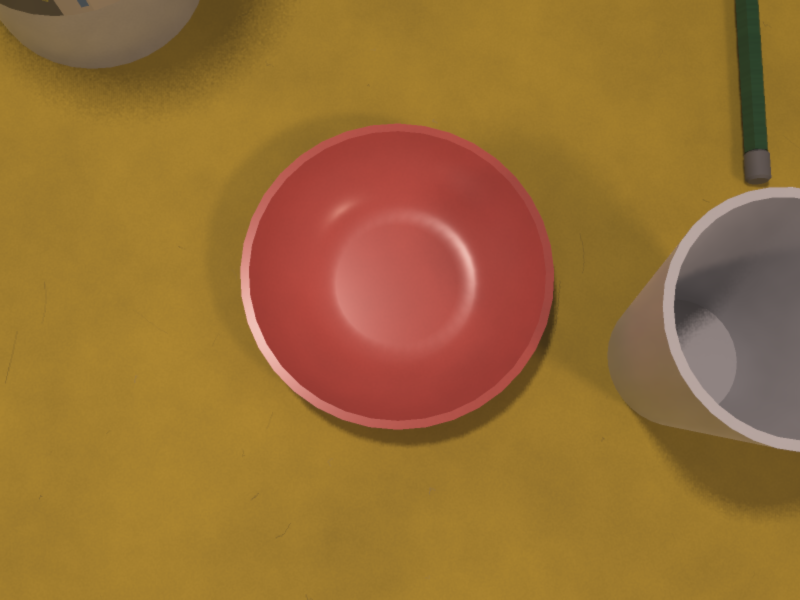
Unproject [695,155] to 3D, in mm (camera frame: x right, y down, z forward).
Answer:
(119, -58, 335)

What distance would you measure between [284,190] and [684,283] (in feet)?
0.49

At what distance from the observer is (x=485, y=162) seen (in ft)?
1.00

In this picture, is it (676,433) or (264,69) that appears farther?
(264,69)

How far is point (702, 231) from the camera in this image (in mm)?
229

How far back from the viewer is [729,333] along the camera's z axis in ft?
1.04

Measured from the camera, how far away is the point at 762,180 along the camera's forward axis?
0.33 m

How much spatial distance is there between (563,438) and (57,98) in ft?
0.79

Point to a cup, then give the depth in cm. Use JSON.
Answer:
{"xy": [721, 326], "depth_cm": 31.7}

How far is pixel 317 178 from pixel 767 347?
0.17 meters

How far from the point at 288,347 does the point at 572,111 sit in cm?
15.0

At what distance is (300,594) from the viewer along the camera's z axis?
0.30 meters

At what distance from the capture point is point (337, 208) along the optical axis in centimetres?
31.8

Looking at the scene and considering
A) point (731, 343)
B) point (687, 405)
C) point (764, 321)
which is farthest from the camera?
point (731, 343)

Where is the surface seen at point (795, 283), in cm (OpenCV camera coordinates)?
(12.9, -0.5, 27.0)

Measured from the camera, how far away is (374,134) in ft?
1.00

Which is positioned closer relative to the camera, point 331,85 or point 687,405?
point 687,405

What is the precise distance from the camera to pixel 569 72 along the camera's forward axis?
1.116ft
